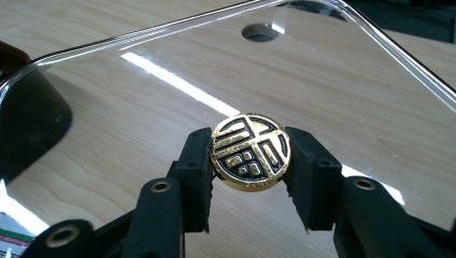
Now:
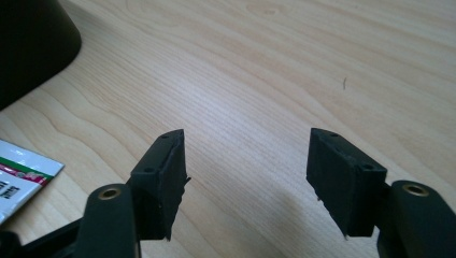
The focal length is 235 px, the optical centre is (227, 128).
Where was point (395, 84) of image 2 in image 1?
[329, 132]
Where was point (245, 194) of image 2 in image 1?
[223, 237]
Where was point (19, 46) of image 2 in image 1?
[23, 131]
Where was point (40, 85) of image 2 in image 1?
[38, 159]
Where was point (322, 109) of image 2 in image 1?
hidden
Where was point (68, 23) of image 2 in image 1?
[61, 102]
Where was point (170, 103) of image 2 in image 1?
[155, 166]
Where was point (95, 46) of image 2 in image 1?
[85, 118]
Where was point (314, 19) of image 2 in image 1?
[266, 81]
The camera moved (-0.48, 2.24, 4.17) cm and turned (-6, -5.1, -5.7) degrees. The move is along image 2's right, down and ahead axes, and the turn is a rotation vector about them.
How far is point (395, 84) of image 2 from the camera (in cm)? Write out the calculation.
In image 1: (329, 132)
Lens distortion: small
With the camera's turn undone = (329, 132) rotated by (6, 5.1, 5.7) degrees = (355, 119)
Shift in x = 355 - 395 = -40 px
Pixels from centre = 355 - 227 = 128 px
Depth = (focal length × move right - pixels from centre × move ahead) / shift = (235 × (-0.48) - 128 × 4.17) / (-40) = (-112.8 - 533.76) / (-40) = -646.56 / (-40) = 16.2 cm
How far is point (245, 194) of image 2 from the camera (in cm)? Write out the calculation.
In image 1: (223, 237)
Lens distortion: small
With the camera's turn undone = (223, 237) rotated by (6, 5.1, 5.7) degrees = (234, 209)
Shift in y = 209 - 194 = 15 px
Pixels from centre = 209 - 128 = 81 px
Depth = (focal length × move down - pixels from centre × move ahead) / shift = (235 × 2.24 - 81 × 4.17) / 15 = (526.4 - 337.77) / 15 = 188.63 / 15 = 12.6 cm
